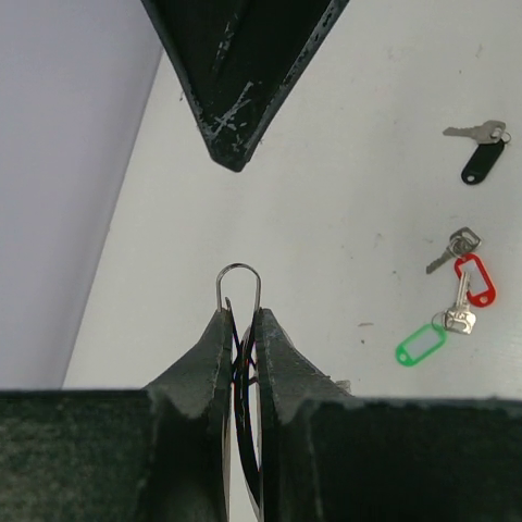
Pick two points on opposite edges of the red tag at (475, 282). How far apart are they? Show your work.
True size: about 4.8 cm
Edge pixels: (462, 255), (488, 306)
Apparent size = sqrt((488 - 462)^2 + (306 - 255)^2) = 57 px
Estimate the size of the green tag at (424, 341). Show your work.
True size: about 4.7 cm
Edge pixels: (398, 361), (441, 329)
Apparent size = sqrt((441 - 398)^2 + (361 - 329)^2) = 54 px
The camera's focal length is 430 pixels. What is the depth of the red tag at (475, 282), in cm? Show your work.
Distance = focal length * true size / apparent size = 430 * 4.8 / 57 = 36.2 cm
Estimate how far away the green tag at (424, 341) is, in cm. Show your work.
Distance = focal length * true size / apparent size = 430 * 4.7 / 54 = 37.4 cm
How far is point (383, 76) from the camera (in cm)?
47.4
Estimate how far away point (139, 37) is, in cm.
76.6
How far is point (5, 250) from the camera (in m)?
0.618
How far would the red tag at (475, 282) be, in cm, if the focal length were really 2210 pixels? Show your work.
Distance = focal length * true size / apparent size = 2210 * 4.8 / 57 = 186.1 cm
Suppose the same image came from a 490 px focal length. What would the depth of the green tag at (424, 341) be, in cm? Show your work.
Distance = focal length * true size / apparent size = 490 * 4.7 / 54 = 42.6 cm
